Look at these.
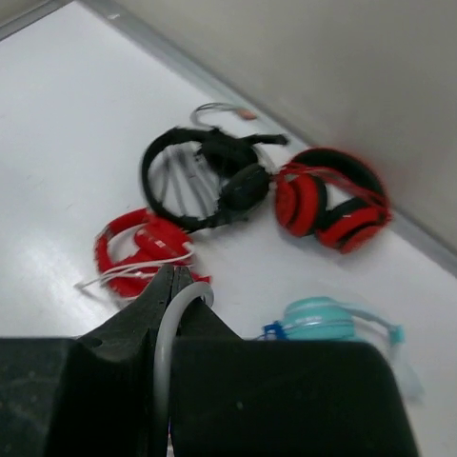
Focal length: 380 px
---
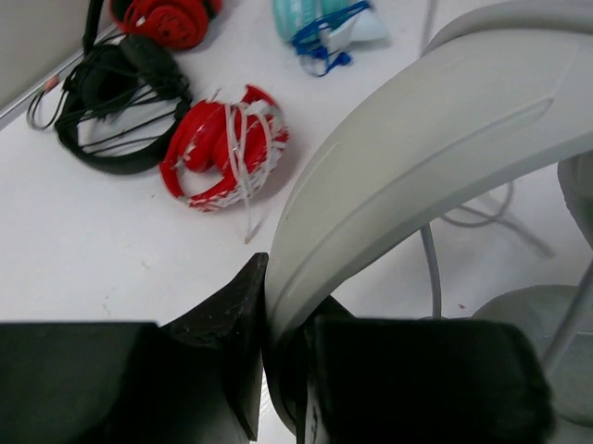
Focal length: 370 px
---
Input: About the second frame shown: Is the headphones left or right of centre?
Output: Left
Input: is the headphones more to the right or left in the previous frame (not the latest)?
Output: Right
